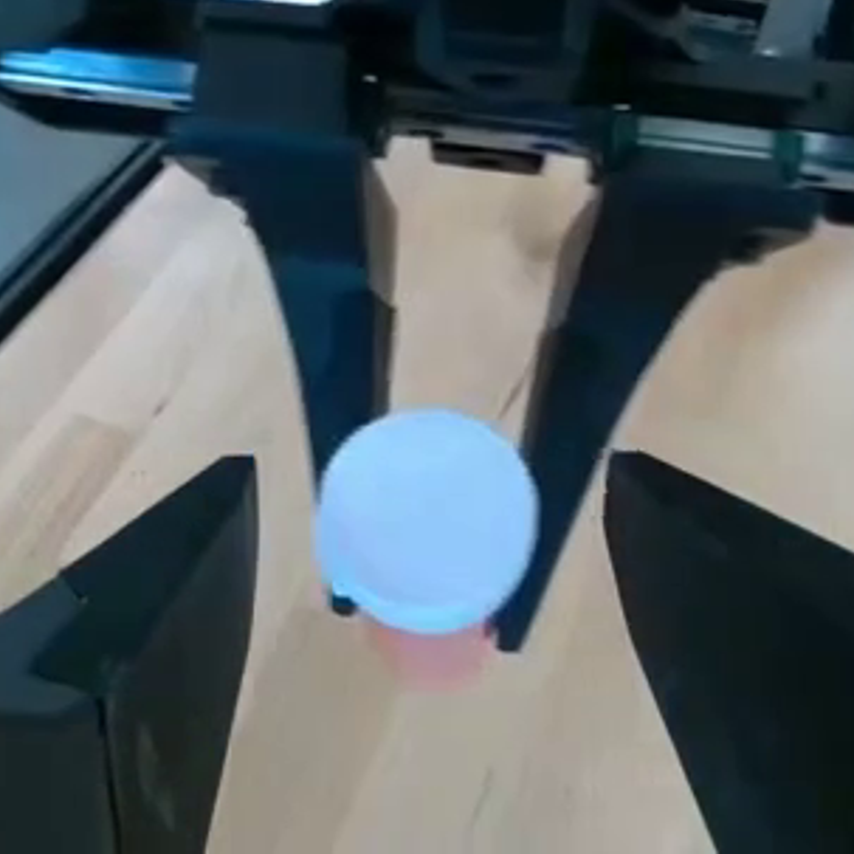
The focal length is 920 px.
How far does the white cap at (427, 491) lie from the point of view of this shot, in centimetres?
10.6 centimetres

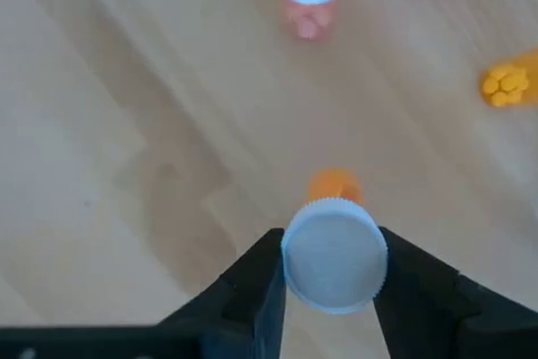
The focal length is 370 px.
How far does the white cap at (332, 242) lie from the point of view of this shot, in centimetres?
8.3 centimetres

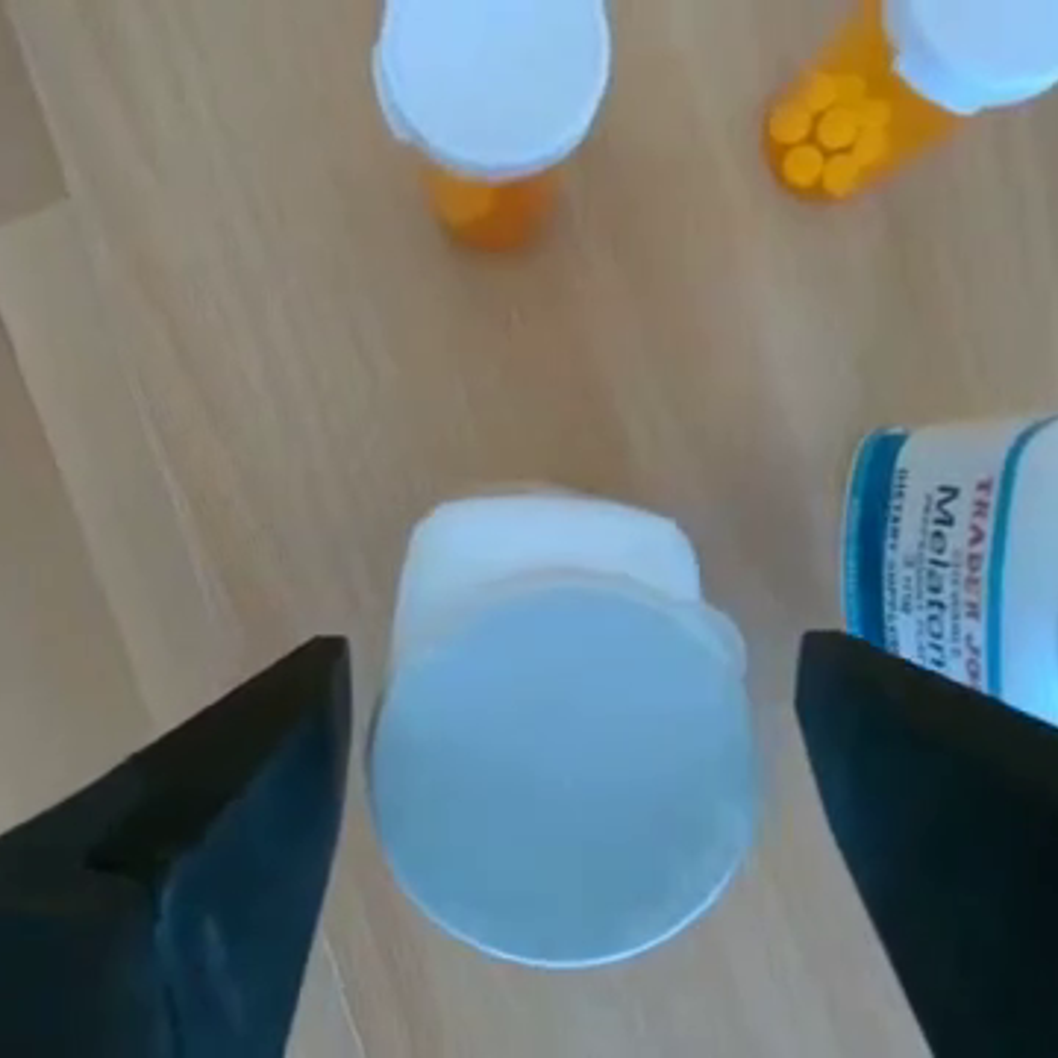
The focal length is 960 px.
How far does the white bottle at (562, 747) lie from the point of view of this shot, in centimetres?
8.2 centimetres

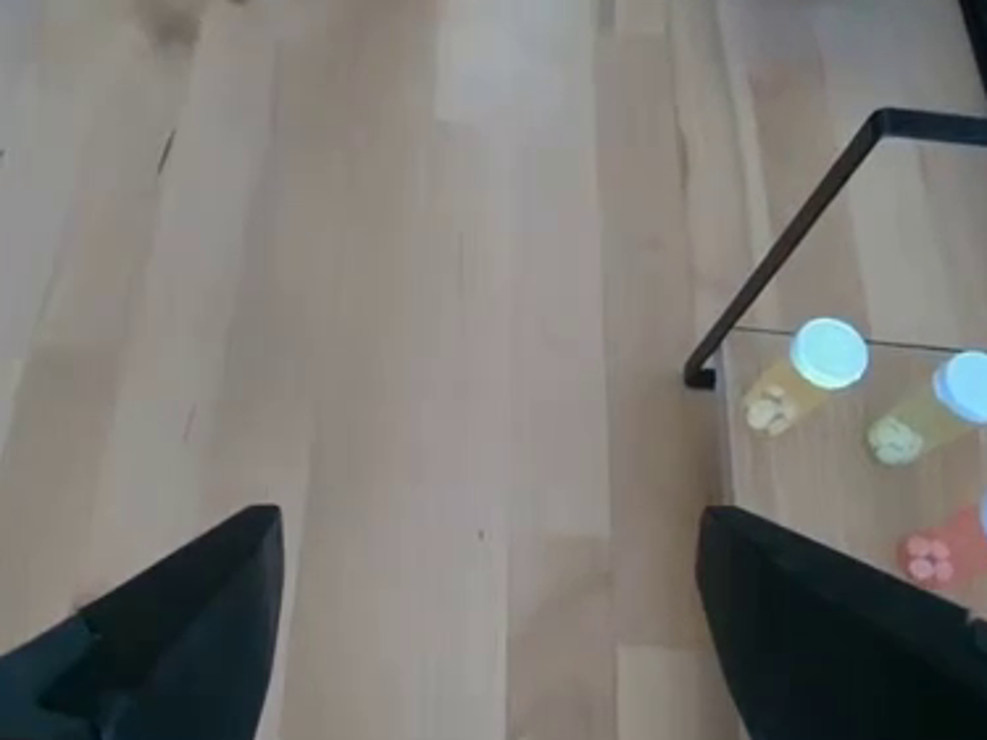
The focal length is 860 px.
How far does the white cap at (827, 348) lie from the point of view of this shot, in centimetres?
31.5 centimetres

